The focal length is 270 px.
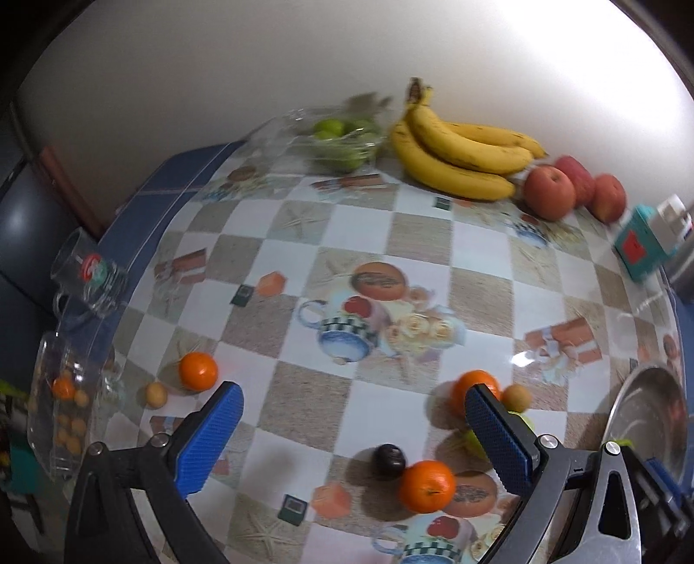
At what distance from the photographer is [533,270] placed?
23.5cm

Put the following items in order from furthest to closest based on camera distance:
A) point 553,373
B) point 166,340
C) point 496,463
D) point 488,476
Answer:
point 166,340 → point 553,373 → point 488,476 → point 496,463

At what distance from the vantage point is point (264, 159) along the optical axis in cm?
37.8

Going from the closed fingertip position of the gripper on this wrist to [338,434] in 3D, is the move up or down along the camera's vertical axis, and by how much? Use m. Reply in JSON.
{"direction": "down", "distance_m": 0.065}

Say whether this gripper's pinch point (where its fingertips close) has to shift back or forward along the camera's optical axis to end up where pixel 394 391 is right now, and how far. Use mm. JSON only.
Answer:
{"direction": "forward", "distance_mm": 70}

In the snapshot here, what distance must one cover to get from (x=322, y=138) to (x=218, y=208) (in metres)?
0.184

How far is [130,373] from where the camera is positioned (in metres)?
0.223

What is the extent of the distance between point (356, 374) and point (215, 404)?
13.6cm

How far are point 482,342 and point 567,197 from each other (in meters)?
0.224

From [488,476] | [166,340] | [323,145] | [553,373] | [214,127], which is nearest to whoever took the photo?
[488,476]

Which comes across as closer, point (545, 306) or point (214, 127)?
point (545, 306)

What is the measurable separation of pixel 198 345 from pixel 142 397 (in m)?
0.096

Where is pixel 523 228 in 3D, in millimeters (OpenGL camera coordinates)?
(206, 92, -261)

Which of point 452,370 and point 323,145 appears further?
point 323,145

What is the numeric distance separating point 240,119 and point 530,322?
579mm

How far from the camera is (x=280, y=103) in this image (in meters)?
0.365

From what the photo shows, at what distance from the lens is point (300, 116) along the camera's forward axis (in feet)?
1.183

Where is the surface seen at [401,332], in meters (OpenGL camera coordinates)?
(0.042, -0.023, -0.222)

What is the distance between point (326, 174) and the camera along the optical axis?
33.4 centimetres

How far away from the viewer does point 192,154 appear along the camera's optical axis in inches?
17.89

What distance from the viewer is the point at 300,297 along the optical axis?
24.7 cm

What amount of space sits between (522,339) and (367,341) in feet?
0.469

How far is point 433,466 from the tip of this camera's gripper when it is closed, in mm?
92

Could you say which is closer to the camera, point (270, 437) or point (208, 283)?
point (270, 437)

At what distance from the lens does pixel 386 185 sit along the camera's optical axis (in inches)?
12.27

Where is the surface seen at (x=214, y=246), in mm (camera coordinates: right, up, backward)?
(-167, 72, -289)

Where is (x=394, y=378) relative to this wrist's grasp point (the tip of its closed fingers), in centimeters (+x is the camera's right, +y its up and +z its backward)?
(3.4, -2.3, -7.5)
